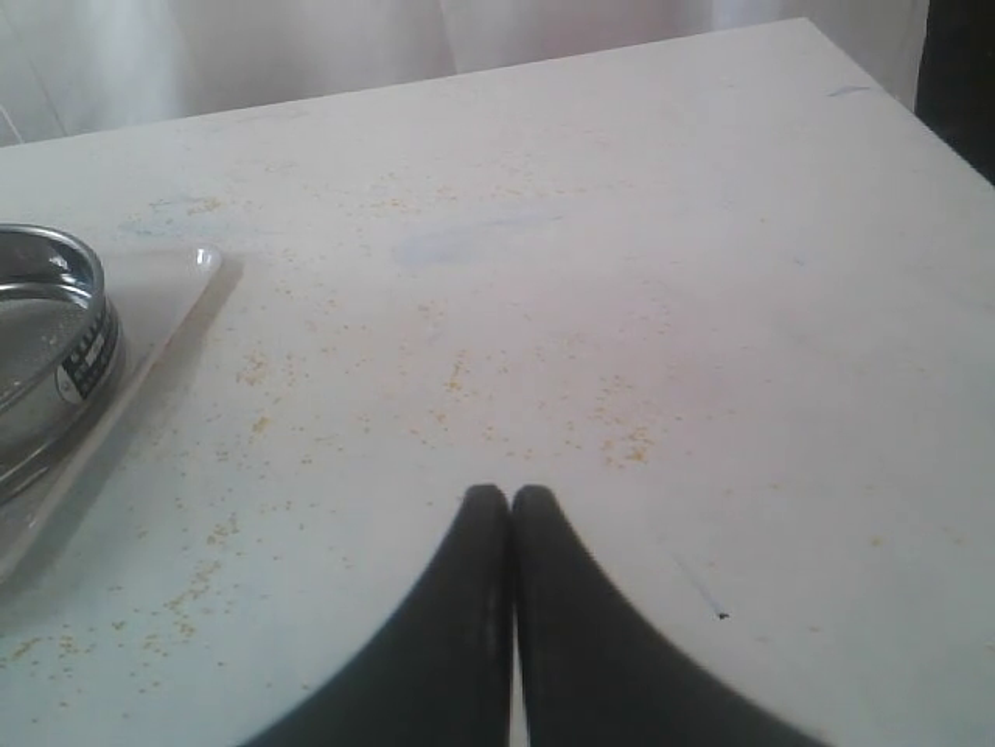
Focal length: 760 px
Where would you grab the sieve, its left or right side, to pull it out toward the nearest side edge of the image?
left

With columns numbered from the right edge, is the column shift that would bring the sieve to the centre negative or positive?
negative

